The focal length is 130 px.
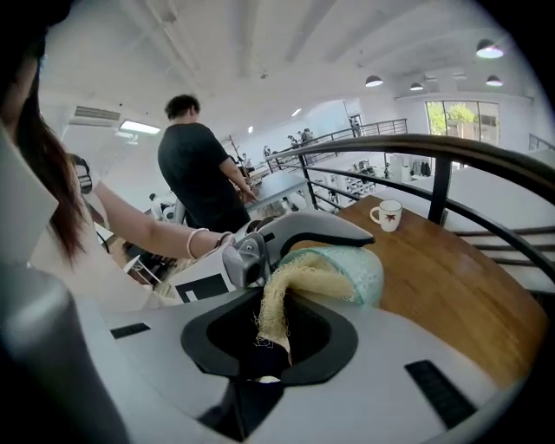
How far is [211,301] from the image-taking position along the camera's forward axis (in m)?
0.07

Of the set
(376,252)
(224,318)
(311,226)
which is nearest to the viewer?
(224,318)

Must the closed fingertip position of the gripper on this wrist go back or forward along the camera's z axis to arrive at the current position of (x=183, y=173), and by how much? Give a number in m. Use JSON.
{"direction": "forward", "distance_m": 0.554}

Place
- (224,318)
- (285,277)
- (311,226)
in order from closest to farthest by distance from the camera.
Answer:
1. (224,318)
2. (285,277)
3. (311,226)

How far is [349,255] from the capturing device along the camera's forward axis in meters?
0.09

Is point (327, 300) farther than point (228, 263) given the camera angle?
No

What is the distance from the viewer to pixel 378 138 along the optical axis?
1.458 ft

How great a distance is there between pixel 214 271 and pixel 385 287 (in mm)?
390

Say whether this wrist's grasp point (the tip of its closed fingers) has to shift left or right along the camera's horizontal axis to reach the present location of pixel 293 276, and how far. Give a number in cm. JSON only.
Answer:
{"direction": "right", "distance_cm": 2.1}

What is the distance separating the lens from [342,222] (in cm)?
10.8

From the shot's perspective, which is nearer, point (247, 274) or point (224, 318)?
point (224, 318)

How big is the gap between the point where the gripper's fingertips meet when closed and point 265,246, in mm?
35

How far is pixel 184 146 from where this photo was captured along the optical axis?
59.9cm

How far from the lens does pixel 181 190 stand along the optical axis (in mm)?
727

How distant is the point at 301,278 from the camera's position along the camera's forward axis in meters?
0.10

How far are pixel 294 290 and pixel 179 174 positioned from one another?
2.890 ft

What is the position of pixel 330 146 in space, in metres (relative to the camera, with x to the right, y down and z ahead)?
(0.398, -0.541, 0.809)

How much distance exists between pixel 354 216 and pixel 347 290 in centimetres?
55.9

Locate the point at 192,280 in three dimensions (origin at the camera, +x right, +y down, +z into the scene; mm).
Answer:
(-74, 53, 102)

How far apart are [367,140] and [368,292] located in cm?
74.7

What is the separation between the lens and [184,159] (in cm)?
62.6

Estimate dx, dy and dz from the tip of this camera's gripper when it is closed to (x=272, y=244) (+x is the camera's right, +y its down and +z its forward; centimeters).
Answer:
(0.5, -3.1, 1.9)

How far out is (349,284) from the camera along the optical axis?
76 mm

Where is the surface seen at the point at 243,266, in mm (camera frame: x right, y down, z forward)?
(-25, 36, 102)

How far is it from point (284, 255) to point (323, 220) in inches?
1.96

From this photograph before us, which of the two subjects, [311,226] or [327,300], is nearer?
[327,300]
